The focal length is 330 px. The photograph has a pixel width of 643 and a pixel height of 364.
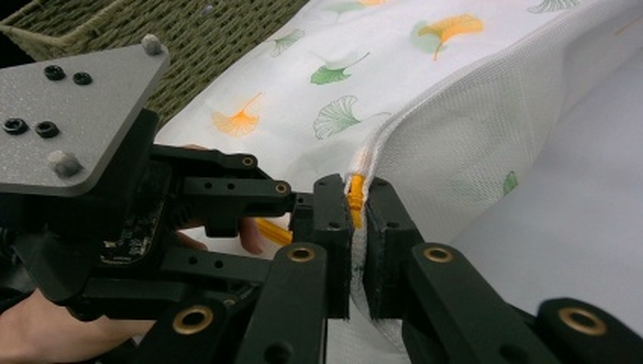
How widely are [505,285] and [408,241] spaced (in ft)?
0.379

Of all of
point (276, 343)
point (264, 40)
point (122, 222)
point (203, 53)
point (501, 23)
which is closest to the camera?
point (276, 343)

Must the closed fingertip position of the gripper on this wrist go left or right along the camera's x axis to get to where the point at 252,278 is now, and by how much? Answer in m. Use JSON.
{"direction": "left", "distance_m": 0.035}

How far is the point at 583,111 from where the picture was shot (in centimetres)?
20.7

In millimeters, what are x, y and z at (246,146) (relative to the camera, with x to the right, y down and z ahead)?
(-65, -31, 292)

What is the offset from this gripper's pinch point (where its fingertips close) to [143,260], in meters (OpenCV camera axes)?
(-0.075, 0.023, 0.010)

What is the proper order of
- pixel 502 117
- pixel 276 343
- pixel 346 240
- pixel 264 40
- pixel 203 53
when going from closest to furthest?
pixel 276 343 < pixel 346 240 < pixel 502 117 < pixel 203 53 < pixel 264 40

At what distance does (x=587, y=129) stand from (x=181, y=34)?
345mm

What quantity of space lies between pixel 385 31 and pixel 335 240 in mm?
311

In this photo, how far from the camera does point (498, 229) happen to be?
0.587 feet

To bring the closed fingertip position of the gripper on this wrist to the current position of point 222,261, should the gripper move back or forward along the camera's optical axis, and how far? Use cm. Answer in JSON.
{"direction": "forward", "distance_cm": 2.0}

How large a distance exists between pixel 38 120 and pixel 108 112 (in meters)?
0.018

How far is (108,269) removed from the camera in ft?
0.389

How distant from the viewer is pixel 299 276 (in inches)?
2.52

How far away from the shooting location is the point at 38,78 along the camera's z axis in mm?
100

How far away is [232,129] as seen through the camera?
1.022ft

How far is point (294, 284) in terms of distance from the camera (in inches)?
2.43

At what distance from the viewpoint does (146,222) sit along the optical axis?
129 mm

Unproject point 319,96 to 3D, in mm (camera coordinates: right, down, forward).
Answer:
(-1, -78, 303)

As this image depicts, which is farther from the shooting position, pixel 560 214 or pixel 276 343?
pixel 560 214

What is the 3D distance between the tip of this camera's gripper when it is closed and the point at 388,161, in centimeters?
2.8

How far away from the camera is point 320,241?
7.8cm

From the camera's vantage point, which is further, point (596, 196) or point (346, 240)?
point (596, 196)

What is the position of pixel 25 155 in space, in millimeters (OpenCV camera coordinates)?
(-78, -7, 87)

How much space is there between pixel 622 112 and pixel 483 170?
11.4 cm

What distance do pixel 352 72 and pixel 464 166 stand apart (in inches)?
7.36
